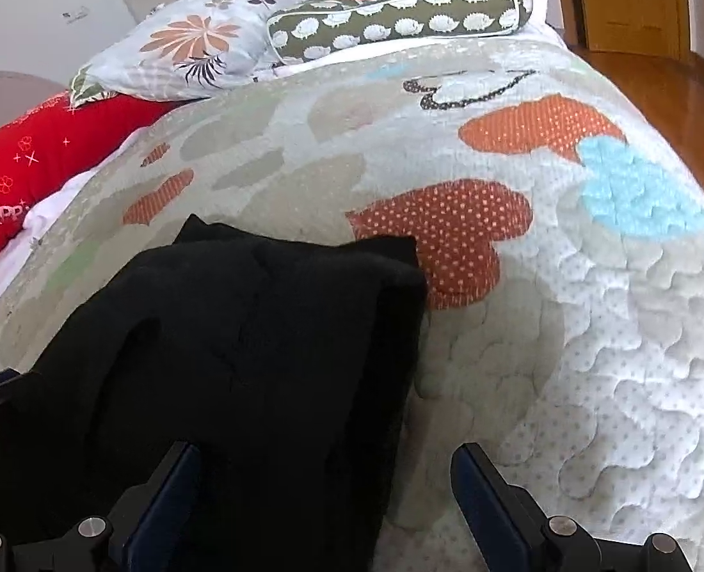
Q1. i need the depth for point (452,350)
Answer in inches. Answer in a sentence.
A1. Point (452,350) lies at roughly 5.8in from the camera.

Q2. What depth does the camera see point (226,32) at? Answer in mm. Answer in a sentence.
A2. Point (226,32) is at a depth of 625mm.

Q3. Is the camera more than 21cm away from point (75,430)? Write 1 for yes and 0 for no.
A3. 0

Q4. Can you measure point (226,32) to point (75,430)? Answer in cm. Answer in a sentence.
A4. Point (226,32) and point (75,430) sit about 76.2cm from each other.

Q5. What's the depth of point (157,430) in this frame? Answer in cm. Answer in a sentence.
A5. From where the picture was taken, point (157,430) is about 12.0cm away.

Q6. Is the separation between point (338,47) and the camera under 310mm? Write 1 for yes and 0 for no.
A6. 0

